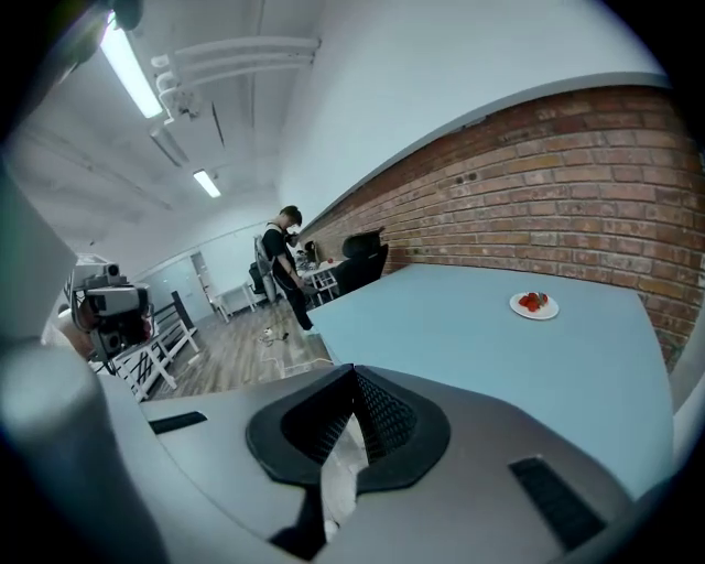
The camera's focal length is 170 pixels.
Measured from the camera, the closer of the person located at column 289, row 266 and the point at column 236, row 194 is the person located at column 289, row 266.
Measured from the camera, the closer of the point at column 219, row 169 and the point at column 224, row 278 is the point at column 219, row 169.
Measured from the camera, the closer of the point at column 240, row 272 and the point at column 329, row 288 is the point at column 329, row 288.
Measured from the camera, the closer of the point at column 456, row 281 and the point at column 382, row 166 is the point at column 456, row 281.
